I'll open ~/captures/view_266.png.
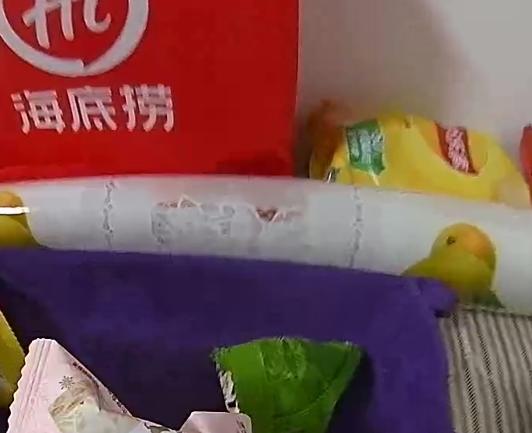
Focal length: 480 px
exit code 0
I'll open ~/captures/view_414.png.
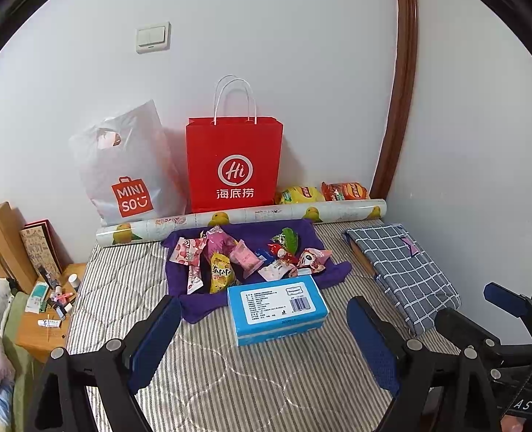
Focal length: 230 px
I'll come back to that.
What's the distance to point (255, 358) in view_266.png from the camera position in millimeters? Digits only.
158
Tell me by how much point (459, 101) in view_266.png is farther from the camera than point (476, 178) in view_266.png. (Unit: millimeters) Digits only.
60
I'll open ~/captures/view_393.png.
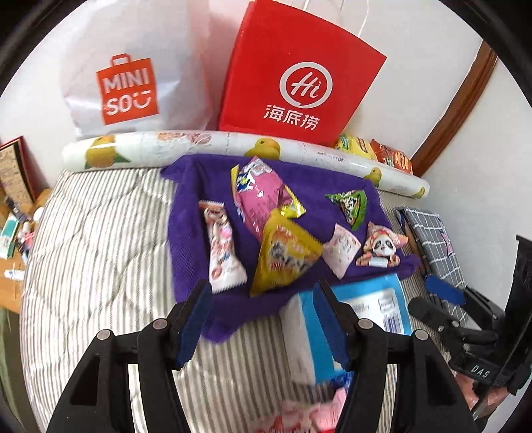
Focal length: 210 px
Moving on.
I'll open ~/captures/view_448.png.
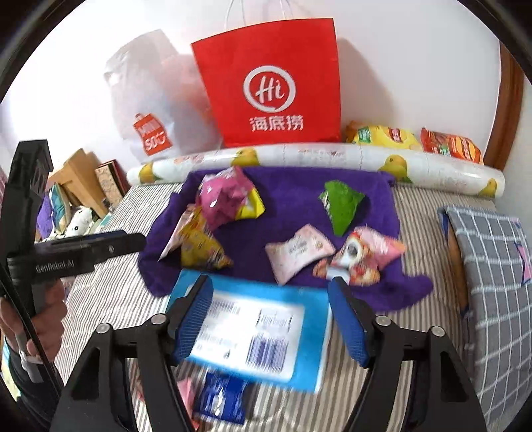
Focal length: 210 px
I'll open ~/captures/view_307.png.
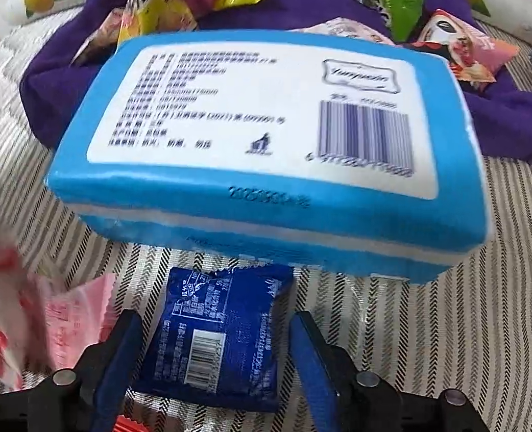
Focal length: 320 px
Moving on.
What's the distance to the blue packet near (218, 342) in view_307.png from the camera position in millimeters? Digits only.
105
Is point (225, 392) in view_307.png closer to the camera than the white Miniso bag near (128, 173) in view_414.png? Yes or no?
yes
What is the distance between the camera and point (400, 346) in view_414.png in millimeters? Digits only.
63
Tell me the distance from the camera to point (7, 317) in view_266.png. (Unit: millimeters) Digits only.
230
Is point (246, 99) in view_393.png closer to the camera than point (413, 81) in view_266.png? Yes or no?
yes
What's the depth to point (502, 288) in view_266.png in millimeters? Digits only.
244
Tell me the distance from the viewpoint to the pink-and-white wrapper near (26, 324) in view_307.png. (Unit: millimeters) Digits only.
115
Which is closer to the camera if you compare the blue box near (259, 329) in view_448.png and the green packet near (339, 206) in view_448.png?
blue box
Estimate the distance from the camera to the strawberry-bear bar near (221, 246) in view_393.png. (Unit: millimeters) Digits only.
211
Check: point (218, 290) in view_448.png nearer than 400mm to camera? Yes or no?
yes
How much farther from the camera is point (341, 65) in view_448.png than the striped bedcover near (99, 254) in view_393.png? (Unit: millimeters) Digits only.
113
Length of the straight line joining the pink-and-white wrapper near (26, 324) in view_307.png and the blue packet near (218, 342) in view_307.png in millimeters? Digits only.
102
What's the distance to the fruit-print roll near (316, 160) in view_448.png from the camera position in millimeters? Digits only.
304
